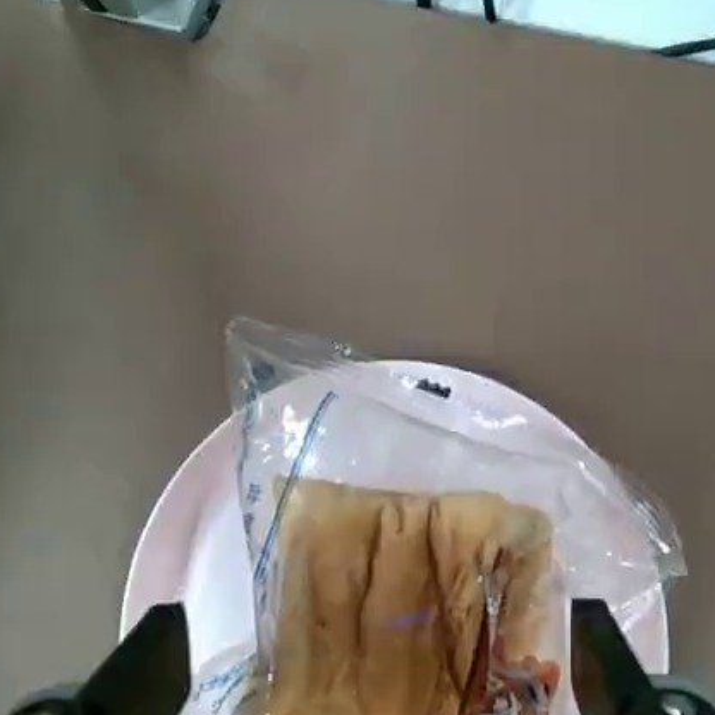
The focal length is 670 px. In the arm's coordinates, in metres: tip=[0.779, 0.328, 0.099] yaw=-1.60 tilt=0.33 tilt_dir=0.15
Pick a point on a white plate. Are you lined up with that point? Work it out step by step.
White plate: at (188, 545)
Going straight down, the gripper lands at: (390, 601)
Offset right in the image: about -0.082 m
Offset up in the image: about 0.010 m
Image right, in the arm's axes = (cos(yaw), sin(yaw)) = (cos(-1.60), sin(-1.60)) = (-0.029, -1.000)
Image up, in the arm's axes = (-sin(yaw), cos(yaw)) = (1.000, -0.029)
Move = offset right * image right + offset up * image up = -0.082 * (-0.029, -1.000) + 0.010 * (1.000, -0.029) = (0.012, 0.082) m
Goal = tip + move = (0.779, 0.328) + (0.012, 0.082) = (0.791, 0.410) m
Length of the move = sqrt(0.012^2 + 0.082^2) = 0.083 m
Lined up (within 0.02 m)? 0.083 >= 0.02, so no
